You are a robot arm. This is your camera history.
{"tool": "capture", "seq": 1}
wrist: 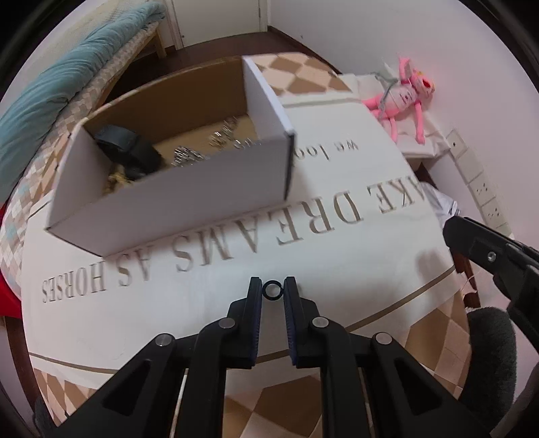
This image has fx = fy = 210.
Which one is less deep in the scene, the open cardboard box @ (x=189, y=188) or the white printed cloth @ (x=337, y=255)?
The open cardboard box

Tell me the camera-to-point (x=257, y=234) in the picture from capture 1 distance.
Approx. 6.0 inches

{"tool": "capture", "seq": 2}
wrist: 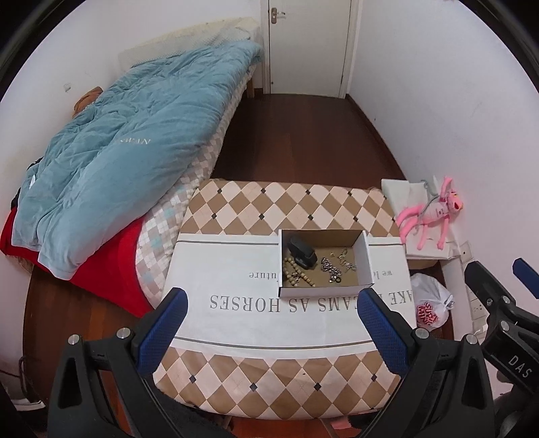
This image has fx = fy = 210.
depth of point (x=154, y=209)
Approx. 19.0 inches

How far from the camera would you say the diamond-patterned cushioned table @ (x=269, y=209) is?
Approx. 20.6 inches

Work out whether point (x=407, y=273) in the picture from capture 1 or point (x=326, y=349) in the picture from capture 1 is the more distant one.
Point (x=407, y=273) in the picture from capture 1

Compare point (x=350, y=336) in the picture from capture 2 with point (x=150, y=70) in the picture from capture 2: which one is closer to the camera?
Point (x=350, y=336) in the picture from capture 2

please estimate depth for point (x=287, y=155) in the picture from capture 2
Approx. 52.5 inches

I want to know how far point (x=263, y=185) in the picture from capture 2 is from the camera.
Approx. 22.3 inches

